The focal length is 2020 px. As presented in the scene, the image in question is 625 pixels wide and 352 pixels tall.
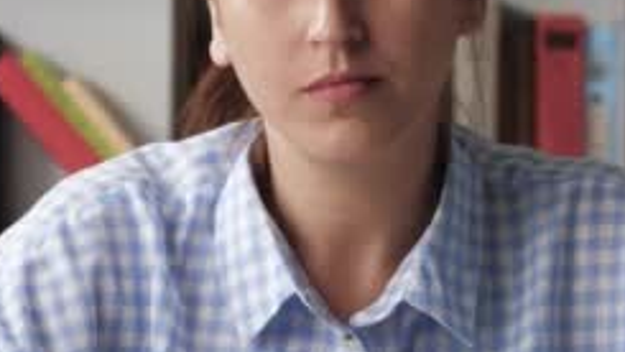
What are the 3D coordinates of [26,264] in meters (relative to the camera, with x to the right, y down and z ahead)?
(-0.20, 0.06, 1.42)

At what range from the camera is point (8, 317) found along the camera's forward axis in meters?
1.40

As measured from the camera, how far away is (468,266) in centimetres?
143

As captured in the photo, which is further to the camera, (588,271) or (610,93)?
(610,93)

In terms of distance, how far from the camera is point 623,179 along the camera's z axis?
4.92 ft

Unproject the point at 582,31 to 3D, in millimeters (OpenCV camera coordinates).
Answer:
(384, -205, 2861)

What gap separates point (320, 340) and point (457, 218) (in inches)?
5.2

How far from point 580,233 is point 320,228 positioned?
19cm

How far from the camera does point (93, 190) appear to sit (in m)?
1.47

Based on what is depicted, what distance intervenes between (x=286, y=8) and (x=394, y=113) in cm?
10

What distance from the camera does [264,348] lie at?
1418 mm

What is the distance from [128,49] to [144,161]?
155cm

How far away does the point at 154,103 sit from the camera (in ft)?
9.96

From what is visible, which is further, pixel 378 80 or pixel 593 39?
pixel 593 39

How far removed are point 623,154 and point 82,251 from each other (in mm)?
1507

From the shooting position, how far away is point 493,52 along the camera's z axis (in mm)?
2852

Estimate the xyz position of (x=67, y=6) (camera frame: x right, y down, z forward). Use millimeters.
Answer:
(-365, -253, 3049)

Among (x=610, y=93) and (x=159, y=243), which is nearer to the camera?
(x=159, y=243)

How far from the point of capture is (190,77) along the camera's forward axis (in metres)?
2.83

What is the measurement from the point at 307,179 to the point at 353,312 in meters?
0.10

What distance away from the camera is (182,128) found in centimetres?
170
